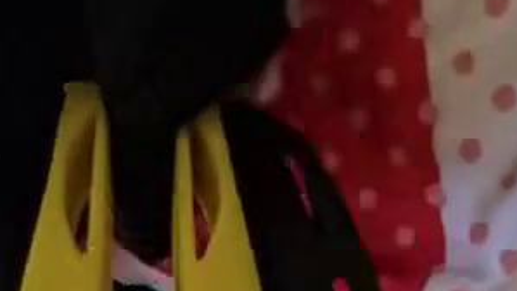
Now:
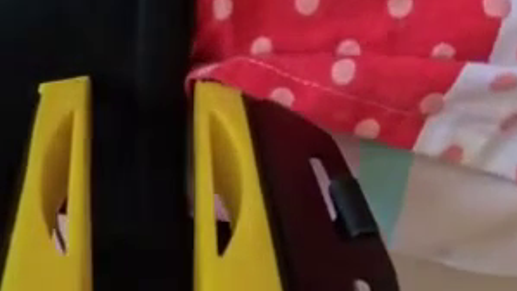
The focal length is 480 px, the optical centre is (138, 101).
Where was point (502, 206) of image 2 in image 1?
out of view
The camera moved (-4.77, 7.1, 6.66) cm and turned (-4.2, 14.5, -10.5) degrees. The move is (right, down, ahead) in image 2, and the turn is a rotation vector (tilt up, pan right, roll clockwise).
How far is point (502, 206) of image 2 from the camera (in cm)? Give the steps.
Match in image 1: out of view, so can't triangulate
Depth by eye: about 13.8 cm
